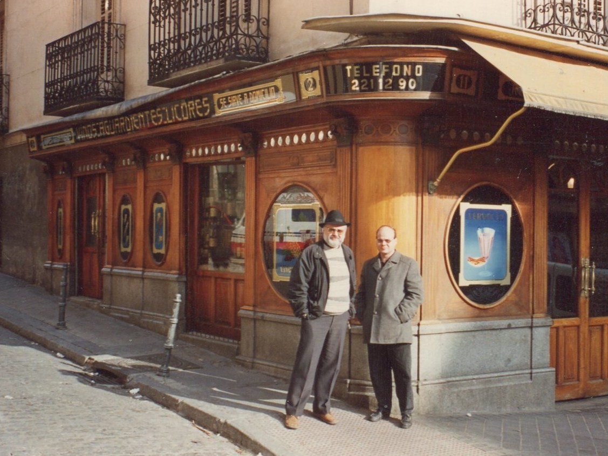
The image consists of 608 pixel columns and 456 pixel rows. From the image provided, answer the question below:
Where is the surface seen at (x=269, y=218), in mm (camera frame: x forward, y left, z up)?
(8724, 422, 112)

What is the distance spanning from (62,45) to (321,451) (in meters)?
10.9

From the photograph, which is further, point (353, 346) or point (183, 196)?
point (183, 196)

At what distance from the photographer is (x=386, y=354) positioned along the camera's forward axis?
6858mm

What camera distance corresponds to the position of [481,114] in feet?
24.9

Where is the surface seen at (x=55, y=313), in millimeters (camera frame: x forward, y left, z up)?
(12474, 4320, -1481)

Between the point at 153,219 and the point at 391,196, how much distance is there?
203 inches

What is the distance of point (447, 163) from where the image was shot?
7450 mm

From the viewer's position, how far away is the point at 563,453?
6348 millimetres

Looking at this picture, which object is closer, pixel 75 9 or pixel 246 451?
pixel 246 451

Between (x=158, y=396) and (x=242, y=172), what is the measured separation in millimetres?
3346

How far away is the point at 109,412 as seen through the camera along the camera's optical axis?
7.15 metres

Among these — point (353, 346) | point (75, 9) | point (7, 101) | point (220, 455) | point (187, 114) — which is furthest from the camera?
point (7, 101)

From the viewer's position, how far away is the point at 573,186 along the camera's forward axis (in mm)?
8658

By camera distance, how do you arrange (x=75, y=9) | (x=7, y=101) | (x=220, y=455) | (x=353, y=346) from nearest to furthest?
(x=220, y=455)
(x=353, y=346)
(x=75, y=9)
(x=7, y=101)

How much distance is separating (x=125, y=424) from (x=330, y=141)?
360 cm

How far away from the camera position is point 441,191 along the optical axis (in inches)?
298

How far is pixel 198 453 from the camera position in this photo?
600cm

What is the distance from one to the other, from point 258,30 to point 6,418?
520 centimetres

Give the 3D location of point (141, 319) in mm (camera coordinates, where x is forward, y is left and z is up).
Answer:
(11362, 2585, -1456)

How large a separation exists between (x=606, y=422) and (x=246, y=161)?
514 cm

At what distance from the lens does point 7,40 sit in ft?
55.7
